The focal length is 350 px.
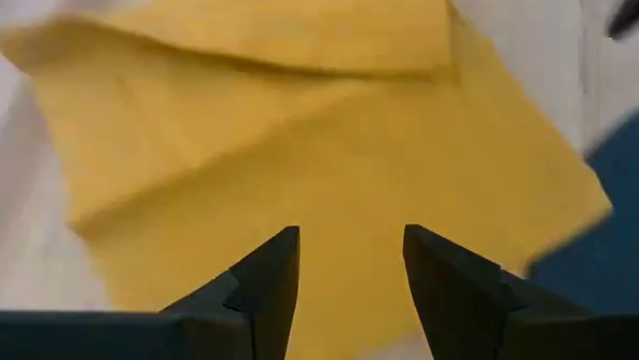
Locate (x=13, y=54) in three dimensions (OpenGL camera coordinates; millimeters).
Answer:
(-162, 67, -185)

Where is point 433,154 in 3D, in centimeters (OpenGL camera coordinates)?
(6.1, 1.3, -18.5)

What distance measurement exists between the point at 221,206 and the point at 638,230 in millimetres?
217

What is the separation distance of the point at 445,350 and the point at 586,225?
0.496 ft

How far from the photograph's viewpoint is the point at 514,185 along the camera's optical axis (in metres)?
0.184

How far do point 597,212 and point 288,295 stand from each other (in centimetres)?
18.4

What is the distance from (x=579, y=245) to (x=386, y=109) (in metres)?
0.122

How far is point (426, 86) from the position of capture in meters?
0.195

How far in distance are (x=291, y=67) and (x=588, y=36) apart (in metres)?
0.184

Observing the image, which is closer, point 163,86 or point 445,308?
point 445,308

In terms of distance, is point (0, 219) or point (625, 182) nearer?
point (0, 219)

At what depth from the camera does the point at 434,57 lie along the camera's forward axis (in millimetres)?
198

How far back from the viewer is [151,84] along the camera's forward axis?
18.6 cm

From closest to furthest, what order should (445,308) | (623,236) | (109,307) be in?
(445,308)
(109,307)
(623,236)

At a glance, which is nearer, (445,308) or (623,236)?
(445,308)

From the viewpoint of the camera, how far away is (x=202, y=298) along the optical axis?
2.48 inches

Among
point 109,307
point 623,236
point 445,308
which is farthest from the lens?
point 623,236

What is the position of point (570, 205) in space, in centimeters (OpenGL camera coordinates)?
(13.3, -1.3, -18.2)

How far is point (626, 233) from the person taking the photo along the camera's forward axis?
0.591 feet

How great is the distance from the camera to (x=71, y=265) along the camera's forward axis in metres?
0.161

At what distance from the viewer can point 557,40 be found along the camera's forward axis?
0.688ft

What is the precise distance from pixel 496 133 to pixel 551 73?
0.055 m

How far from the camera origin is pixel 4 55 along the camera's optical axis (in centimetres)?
18.5
